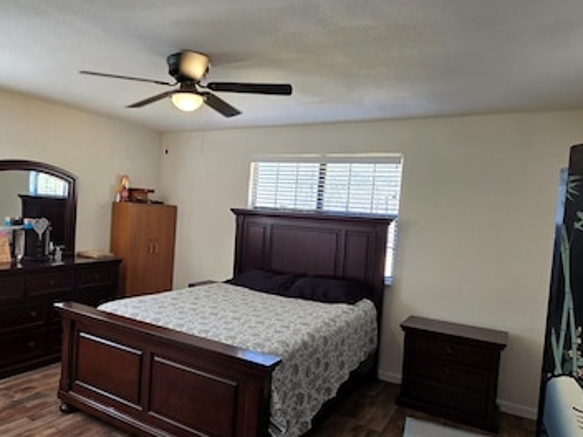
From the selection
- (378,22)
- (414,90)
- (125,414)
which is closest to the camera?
(378,22)

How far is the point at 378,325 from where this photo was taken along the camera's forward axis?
4.23m

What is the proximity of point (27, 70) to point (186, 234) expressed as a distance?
8.88 ft

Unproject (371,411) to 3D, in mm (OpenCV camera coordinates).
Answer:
(612, 1556, 3575)

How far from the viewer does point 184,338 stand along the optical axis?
247 cm

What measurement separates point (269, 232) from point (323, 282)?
2.86ft

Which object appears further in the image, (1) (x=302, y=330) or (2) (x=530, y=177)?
(2) (x=530, y=177)

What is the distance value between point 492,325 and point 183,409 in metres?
2.75

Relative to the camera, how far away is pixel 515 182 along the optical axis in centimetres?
393

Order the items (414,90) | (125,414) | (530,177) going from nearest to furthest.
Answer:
(125,414) → (414,90) → (530,177)

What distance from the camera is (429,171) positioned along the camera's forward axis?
4.20 metres

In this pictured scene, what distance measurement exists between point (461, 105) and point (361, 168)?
1.09m

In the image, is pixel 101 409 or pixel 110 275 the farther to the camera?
pixel 110 275

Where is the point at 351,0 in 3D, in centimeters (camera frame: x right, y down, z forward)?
(24, -93, 194)

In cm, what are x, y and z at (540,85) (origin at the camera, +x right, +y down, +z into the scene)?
(160, -87, 315)

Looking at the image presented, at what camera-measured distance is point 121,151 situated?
4.79 metres

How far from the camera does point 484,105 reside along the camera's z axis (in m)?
3.70

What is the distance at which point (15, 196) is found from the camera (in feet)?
12.2

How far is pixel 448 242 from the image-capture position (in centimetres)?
412

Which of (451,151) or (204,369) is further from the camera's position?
(451,151)

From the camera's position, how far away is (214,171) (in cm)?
510

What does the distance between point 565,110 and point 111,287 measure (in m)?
4.36

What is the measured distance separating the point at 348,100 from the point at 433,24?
1.43 meters
